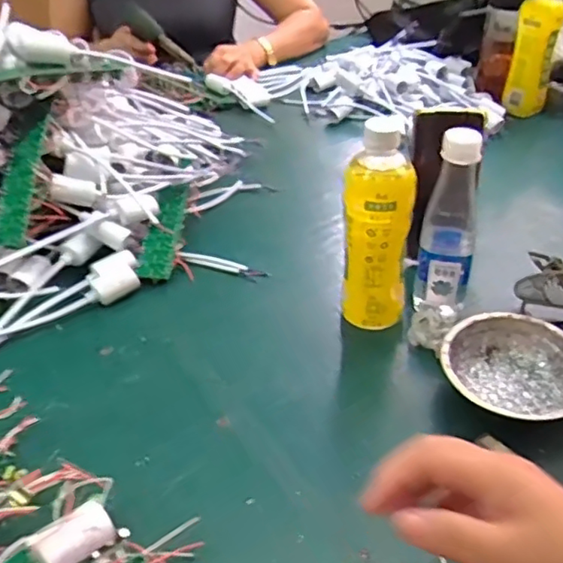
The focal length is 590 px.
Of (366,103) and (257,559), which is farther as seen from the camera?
(366,103)

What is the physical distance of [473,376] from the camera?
1.773ft

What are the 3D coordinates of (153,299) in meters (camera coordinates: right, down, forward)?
(-0.140, 0.020, 0.664)

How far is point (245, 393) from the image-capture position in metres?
0.55

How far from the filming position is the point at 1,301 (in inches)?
25.72

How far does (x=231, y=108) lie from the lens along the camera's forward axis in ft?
3.63

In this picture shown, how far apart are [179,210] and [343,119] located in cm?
43.0

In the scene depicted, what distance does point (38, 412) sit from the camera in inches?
21.08

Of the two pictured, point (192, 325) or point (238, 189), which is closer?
point (192, 325)

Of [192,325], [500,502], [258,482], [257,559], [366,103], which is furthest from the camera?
[366,103]

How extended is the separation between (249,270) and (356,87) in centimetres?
50.8

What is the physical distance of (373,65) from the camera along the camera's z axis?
1.12 metres

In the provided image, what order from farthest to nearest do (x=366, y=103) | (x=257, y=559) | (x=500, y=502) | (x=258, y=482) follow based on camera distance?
1. (x=366, y=103)
2. (x=258, y=482)
3. (x=257, y=559)
4. (x=500, y=502)

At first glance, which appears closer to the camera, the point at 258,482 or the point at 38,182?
the point at 258,482

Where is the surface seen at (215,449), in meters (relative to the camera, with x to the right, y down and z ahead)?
(-0.056, 0.142, 0.499)

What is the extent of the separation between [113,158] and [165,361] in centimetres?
27.8

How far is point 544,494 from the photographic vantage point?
266 millimetres

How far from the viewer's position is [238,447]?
49.9 cm

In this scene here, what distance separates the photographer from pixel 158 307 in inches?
25.63

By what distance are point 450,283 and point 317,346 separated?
147 millimetres

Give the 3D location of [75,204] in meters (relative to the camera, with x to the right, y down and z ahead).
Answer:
(-0.228, -0.084, 0.685)

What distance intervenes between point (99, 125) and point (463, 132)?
0.41 metres

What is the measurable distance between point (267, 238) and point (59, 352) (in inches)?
11.20
